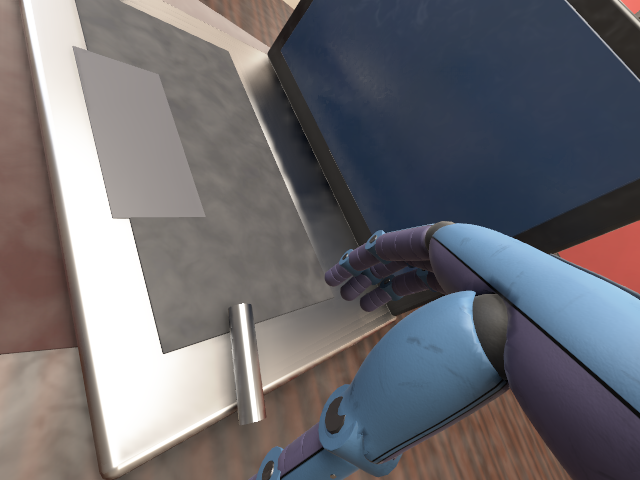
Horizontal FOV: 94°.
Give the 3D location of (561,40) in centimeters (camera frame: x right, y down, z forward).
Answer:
(31.1, -25.7, 38.3)

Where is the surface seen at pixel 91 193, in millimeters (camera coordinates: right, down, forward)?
(-248, -51, 322)

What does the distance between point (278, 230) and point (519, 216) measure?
35.8 cm

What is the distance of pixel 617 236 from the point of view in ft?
6.382

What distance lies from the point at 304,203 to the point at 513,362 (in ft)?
1.692

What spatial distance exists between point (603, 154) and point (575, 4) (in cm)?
19.3

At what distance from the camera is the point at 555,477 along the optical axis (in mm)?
750

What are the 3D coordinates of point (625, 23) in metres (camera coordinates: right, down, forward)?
(0.356, -0.252, 0.346)

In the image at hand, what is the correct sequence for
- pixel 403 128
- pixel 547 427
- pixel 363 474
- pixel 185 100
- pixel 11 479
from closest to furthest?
1. pixel 547 427
2. pixel 11 479
3. pixel 363 474
4. pixel 185 100
5. pixel 403 128

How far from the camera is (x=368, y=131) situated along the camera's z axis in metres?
0.579

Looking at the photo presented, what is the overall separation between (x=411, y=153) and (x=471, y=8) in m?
0.221

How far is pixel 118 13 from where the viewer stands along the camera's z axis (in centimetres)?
47.9

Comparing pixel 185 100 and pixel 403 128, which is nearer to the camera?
pixel 185 100

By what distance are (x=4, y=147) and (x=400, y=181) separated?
20.83 inches

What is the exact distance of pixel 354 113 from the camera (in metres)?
0.597

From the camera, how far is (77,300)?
272 millimetres

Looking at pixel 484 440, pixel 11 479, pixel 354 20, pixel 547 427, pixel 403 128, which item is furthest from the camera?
pixel 484 440

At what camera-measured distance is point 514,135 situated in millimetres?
422

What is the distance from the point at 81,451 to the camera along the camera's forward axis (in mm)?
244

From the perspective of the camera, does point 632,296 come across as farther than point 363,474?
No

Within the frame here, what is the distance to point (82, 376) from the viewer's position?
10.47 inches

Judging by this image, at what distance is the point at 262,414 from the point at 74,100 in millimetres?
426

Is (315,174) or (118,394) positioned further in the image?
(315,174)
